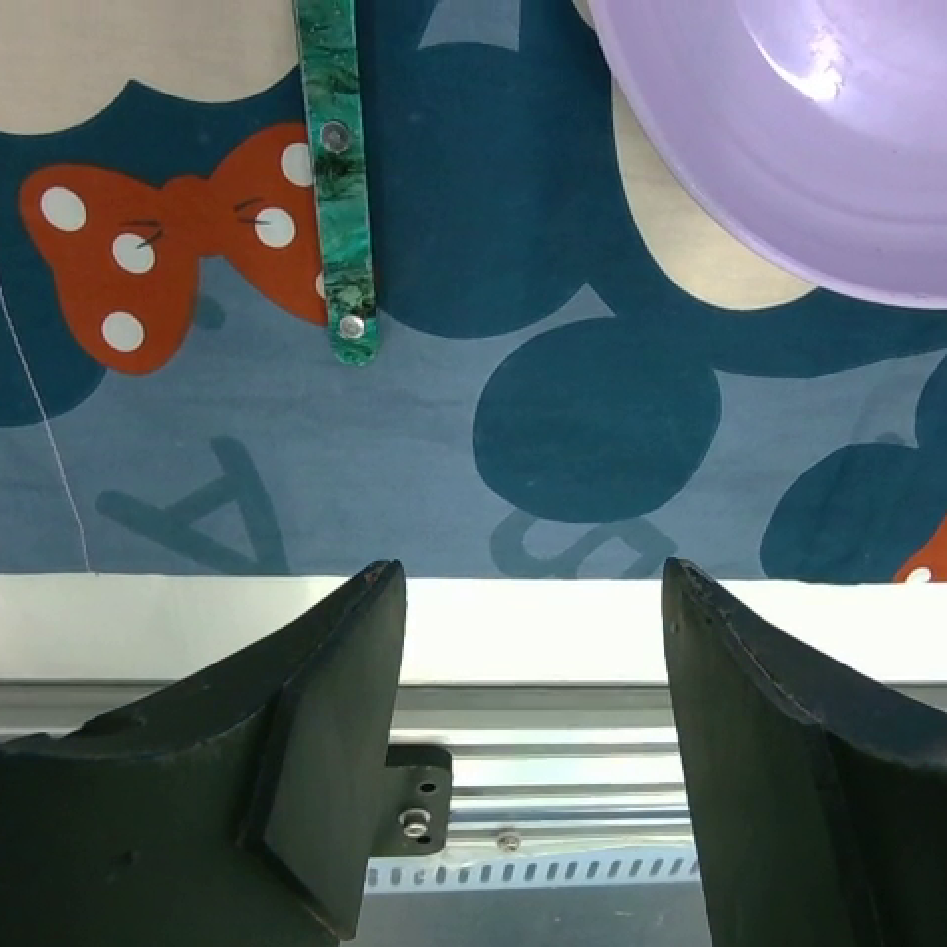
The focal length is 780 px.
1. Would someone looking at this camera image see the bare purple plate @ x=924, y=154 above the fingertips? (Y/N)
Y
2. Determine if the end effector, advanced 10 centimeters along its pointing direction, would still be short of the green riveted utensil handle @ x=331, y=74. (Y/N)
N
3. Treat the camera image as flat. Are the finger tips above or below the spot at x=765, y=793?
above
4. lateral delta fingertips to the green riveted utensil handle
4.2 centimeters left
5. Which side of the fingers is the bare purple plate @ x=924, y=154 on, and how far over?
9.3 centimeters right
